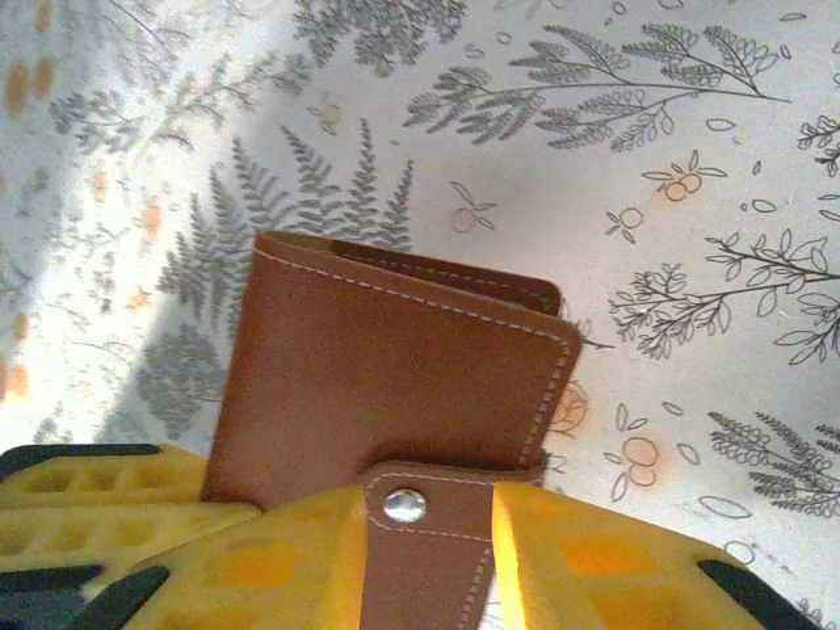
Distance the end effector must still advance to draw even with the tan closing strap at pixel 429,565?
1.6 cm

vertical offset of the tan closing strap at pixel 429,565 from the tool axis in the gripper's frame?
Down by 3.5 cm

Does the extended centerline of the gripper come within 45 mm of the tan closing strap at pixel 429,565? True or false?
True

